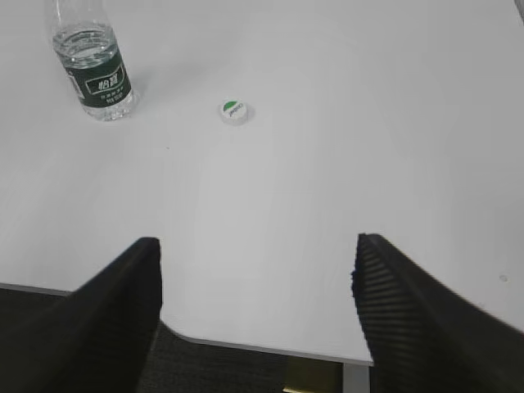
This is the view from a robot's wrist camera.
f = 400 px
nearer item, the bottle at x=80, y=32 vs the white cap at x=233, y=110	the bottle
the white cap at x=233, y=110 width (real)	3.0cm
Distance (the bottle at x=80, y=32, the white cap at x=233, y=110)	16.7cm
